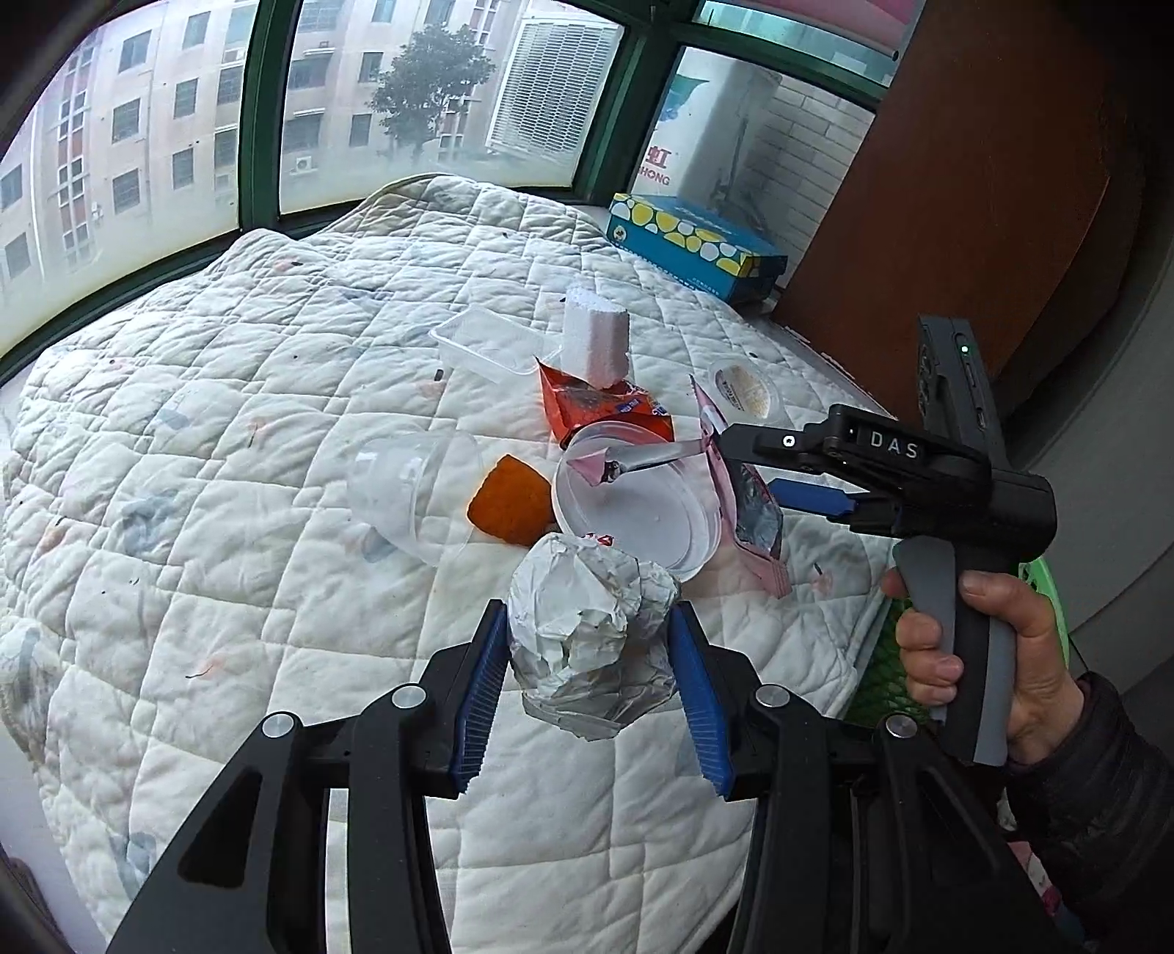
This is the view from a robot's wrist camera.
Query: Identify the direction, left or right, in which the quilted white cover at column 221, row 529 must move to be horizontally centred in the picture.
Result: Right
Query: Measured against the quilted white cover at column 221, row 529, does the shallow plastic bowl at column 632, row 507 sit left or right in the frame?
Result: Right
Query: quick one: does the blue patterned tissue box at column 694, row 243 move right or left to get to the quilted white cover at column 221, row 529?
Result: Left
Query: Hey, the place where the orange scrap at column 511, row 500 is: how would the shallow plastic bowl at column 632, row 507 have to move to get there, in the camera's left/right, up/down and forward/back? (in cm)
Result: Left by 6.4 cm, then up by 0.4 cm, then back by 3.1 cm
Query: Taking the shallow plastic bowl at column 632, row 507 as the reference, is the blue patterned tissue box at column 694, row 243 closer or farther from the camera's point of view?
Result: Farther
